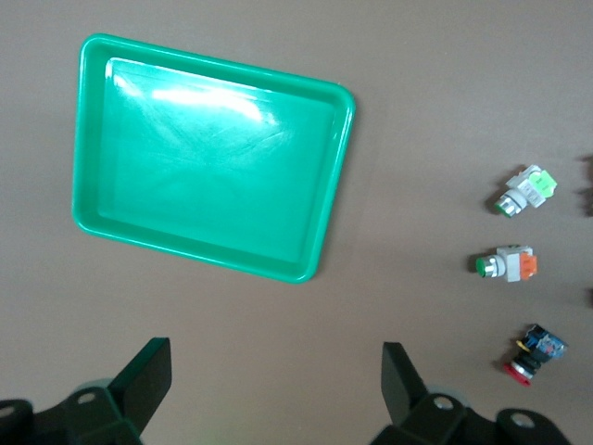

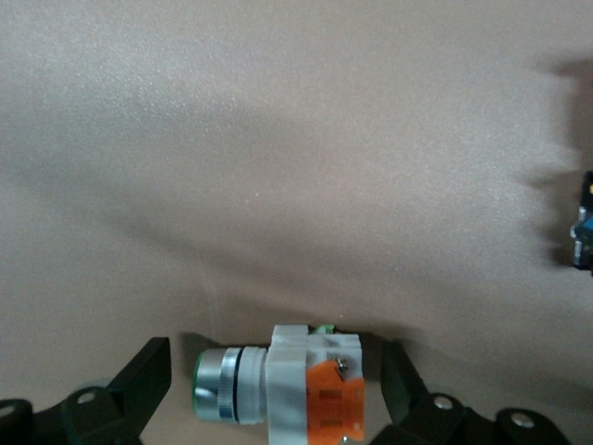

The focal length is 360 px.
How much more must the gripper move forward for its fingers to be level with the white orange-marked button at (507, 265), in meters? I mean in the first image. 0.279
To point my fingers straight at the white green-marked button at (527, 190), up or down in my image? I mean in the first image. up
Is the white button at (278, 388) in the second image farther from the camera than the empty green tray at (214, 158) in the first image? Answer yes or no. no
